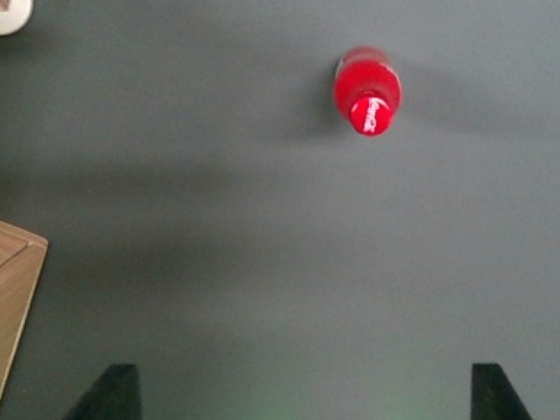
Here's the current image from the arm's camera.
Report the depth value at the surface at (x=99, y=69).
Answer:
That's 21.7 inches.
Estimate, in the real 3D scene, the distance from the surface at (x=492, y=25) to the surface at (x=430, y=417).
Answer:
They're about 17.8 inches apart.
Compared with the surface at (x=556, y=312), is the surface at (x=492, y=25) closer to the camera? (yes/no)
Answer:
yes
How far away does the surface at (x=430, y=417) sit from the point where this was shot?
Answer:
I'd estimate 26.3 inches.
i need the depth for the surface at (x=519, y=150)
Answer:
Looks like 21.2 inches.
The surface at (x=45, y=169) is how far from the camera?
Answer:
Roughly 23.5 inches.
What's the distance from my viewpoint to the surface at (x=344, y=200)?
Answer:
It's about 22.7 inches away.
